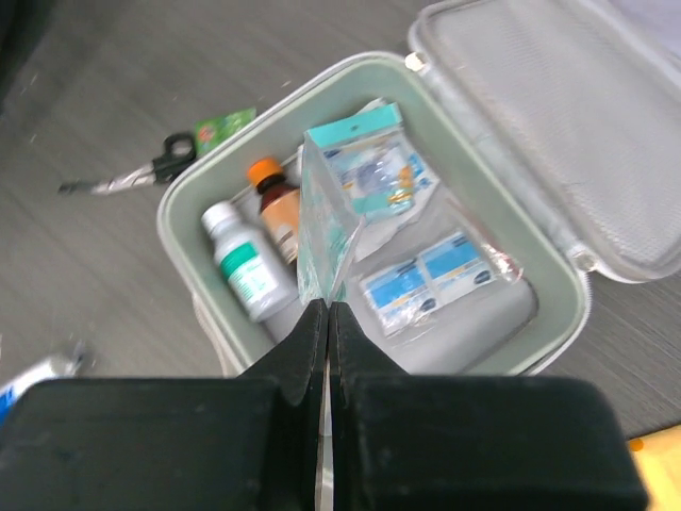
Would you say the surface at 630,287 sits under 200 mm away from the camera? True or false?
false

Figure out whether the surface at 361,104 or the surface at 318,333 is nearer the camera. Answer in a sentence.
Between the surface at 318,333 and the surface at 361,104, the one that comes first in depth is the surface at 318,333.

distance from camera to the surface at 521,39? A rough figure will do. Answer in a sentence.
The surface at 521,39 has a depth from the camera of 321 mm.

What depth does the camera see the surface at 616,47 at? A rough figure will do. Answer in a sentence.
In camera coordinates, the surface at 616,47 has a depth of 341 mm.

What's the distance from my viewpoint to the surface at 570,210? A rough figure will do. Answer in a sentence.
Along the camera's viewing axis, the surface at 570,210 is 265 mm out.

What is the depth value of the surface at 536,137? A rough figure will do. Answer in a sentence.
The camera sees the surface at 536,137 at a depth of 278 mm.

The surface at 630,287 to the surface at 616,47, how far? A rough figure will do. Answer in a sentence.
The distance separating the surface at 630,287 and the surface at 616,47 is roughly 199 mm.

